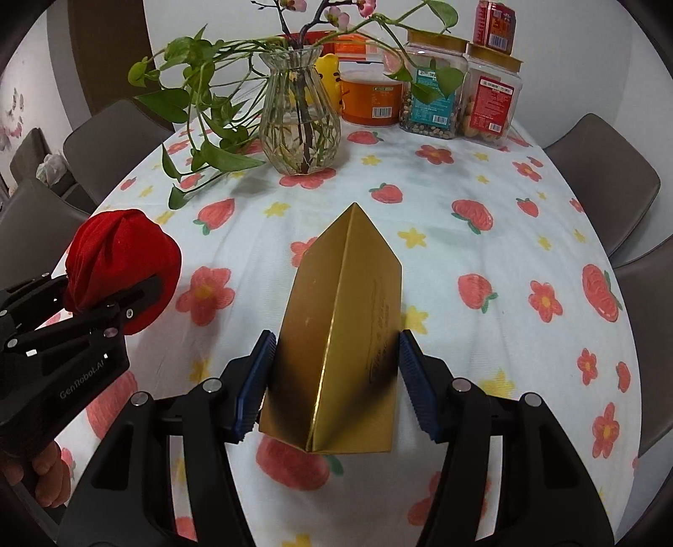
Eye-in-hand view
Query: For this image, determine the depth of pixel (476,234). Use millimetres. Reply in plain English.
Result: The distance between the lens and pixel (476,234) is 223 millimetres.
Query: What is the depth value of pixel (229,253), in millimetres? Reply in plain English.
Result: From the lens, pixel (229,253) is about 216 millimetres away.
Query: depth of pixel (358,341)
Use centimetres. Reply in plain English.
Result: Pixel (358,341) sits 9.7 centimetres from the camera.
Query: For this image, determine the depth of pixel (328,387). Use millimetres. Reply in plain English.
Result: The depth of pixel (328,387) is 77 millimetres.
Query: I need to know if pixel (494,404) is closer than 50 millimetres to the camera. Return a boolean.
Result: false
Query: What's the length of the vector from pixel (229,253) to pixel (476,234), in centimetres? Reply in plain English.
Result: Straight-line distance, pixel (229,253) to pixel (476,234): 23.2 centimetres.
